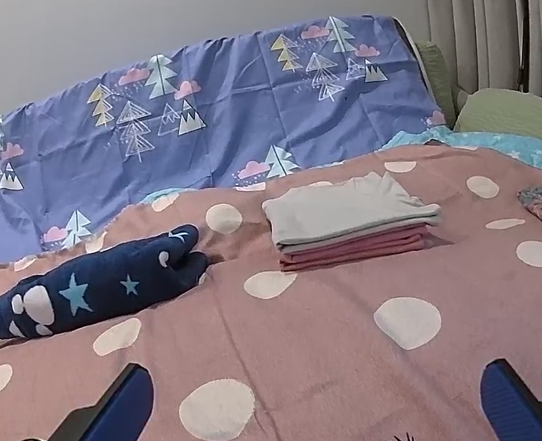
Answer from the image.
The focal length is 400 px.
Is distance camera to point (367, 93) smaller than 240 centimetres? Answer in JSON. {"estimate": true}
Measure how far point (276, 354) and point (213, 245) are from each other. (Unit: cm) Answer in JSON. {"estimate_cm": 37.3}
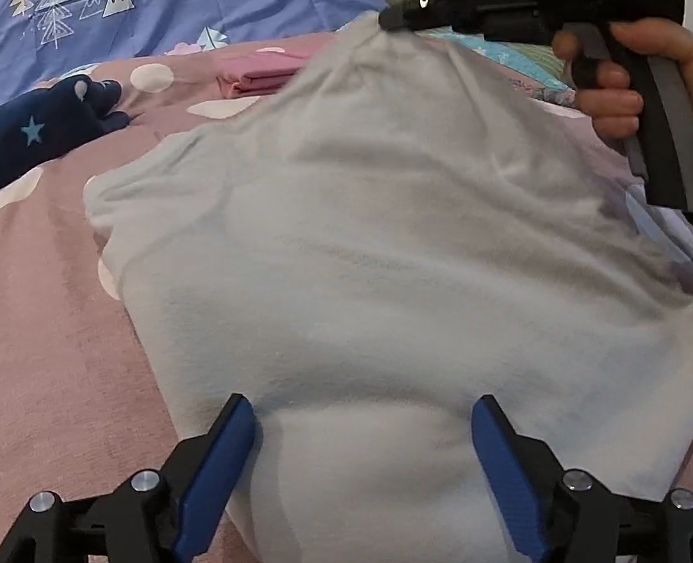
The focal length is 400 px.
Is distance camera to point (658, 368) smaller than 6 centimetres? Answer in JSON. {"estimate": false}
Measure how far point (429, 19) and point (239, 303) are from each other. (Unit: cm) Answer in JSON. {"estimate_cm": 19.8}
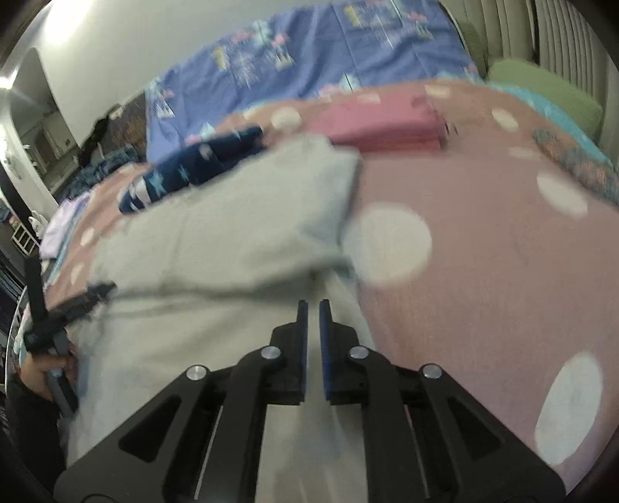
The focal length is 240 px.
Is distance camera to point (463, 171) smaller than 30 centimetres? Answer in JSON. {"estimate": true}
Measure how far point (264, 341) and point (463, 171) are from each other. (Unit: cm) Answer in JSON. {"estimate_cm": 23.2}
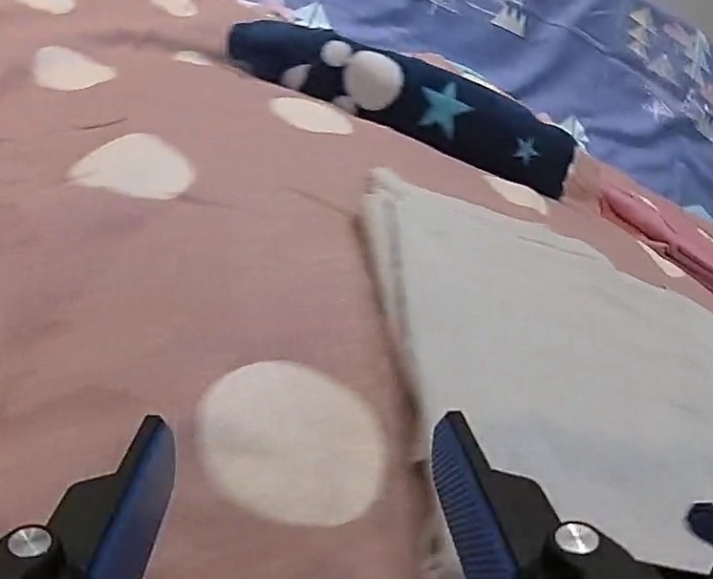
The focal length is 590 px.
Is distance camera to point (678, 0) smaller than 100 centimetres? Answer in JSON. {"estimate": false}
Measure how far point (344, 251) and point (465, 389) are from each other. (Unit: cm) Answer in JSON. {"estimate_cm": 9.9}
